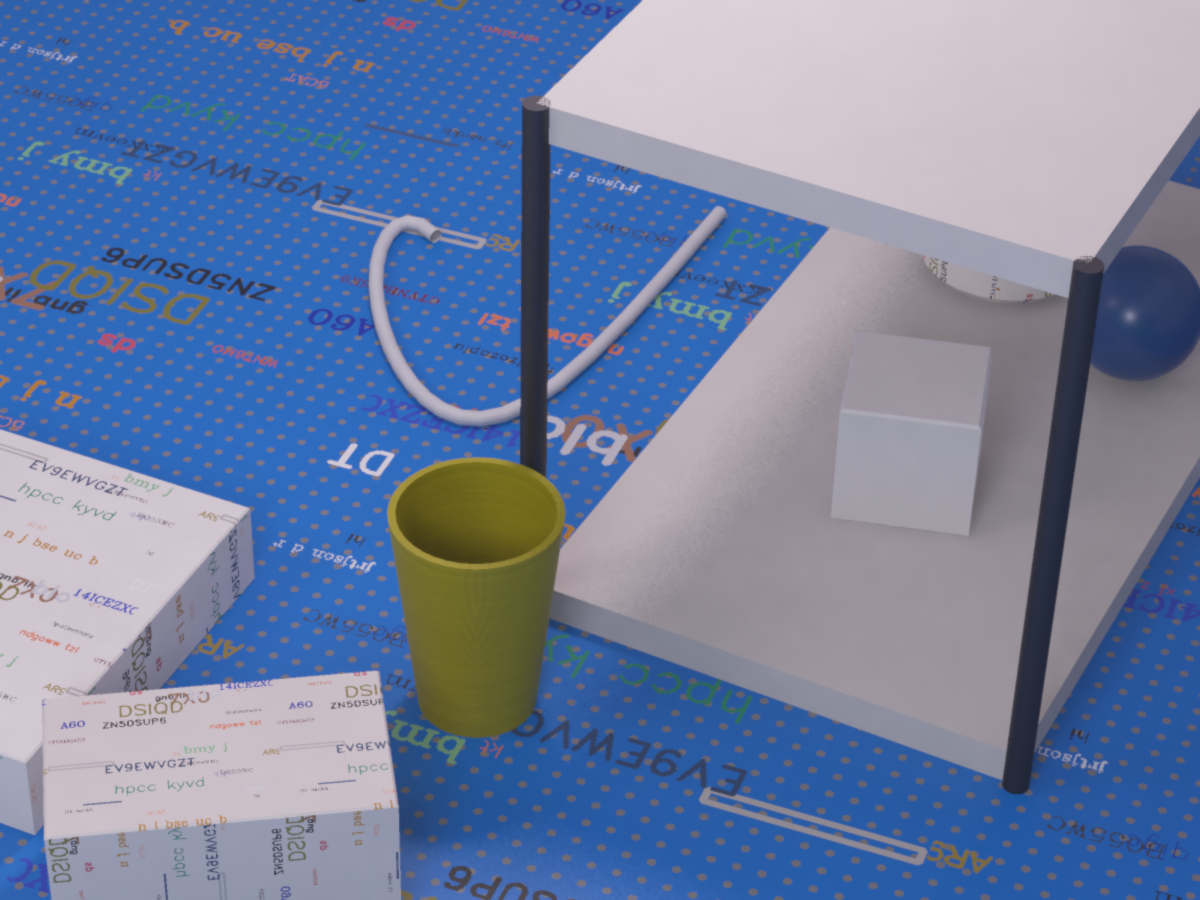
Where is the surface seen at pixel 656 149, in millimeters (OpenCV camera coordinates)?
(20, -106, 1107)

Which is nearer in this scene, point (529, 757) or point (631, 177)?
point (529, 757)

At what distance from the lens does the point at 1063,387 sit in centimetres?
107.4

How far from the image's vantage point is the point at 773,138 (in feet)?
3.628

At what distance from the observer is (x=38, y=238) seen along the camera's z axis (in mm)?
1474

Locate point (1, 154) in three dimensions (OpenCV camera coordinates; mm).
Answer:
(-293, -145, 1532)

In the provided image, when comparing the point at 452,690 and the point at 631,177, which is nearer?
the point at 452,690

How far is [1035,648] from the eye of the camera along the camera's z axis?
45.10 inches

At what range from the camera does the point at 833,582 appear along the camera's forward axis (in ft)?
4.145

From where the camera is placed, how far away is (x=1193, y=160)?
154.9cm

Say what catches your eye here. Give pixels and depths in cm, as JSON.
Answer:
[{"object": "cup", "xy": [476, 606], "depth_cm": 115.8}]

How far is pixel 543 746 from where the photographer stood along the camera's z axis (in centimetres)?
120.7

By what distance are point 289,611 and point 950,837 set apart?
0.285 metres

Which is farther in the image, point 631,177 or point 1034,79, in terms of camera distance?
point 631,177

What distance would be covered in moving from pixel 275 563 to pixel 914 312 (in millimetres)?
322

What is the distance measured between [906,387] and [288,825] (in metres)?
0.340

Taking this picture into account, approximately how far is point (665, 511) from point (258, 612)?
173mm

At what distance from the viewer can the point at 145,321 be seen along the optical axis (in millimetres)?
1423
